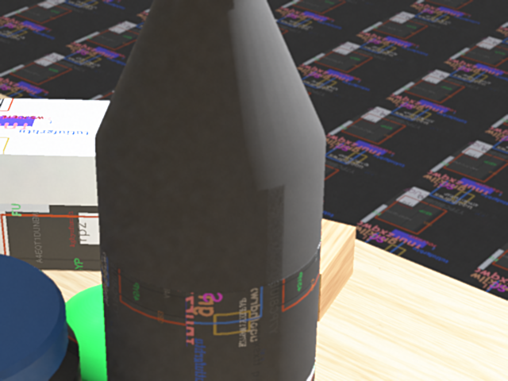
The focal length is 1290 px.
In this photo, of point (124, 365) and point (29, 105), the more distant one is point (29, 105).
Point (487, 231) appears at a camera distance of 1887 millimetres.
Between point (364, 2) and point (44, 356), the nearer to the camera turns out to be point (44, 356).
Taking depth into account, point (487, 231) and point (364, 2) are 888 millimetres apart.
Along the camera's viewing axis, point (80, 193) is 665 millimetres out.
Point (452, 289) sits 680 millimetres from the camera.
